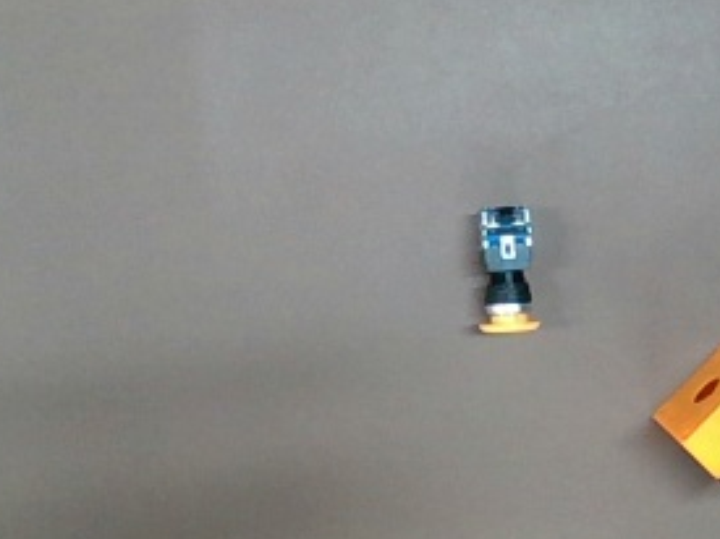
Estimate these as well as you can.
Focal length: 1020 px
- If you stretched a string from the spot at pixel (x=710, y=184) straight to the spot at pixel (x=250, y=359), how long would it be?
1: 68 centimeters 2: 32 centimeters
- 2: 32 centimeters
- How far are the spot at pixel (x=218, y=239) and the spot at pixel (x=299, y=87) from each other?
1: 40 centimeters 2: 11 centimeters 3: 75 centimeters 4: 21 centimeters
- 2: 11 centimeters
- How far from the camera would you say the spot at pixel (x=74, y=273) is?
1: 107 centimeters 2: 66 centimeters
- 2: 66 centimeters
- From the camera, how far is the spot at pixel (x=299, y=87)?
1: 22 centimeters 2: 38 centimeters 3: 110 centimeters 4: 65 centimeters
- 4: 65 centimeters
- how far away is the spot at pixel (x=250, y=359) from the camera in this shot
1: 33 centimeters 2: 67 centimeters
- 2: 67 centimeters
- distance from camera to the spot at pixel (x=451, y=187)?
1: 8 centimeters 2: 65 centimeters 3: 32 centimeters 4: 15 centimeters
- 2: 65 centimeters
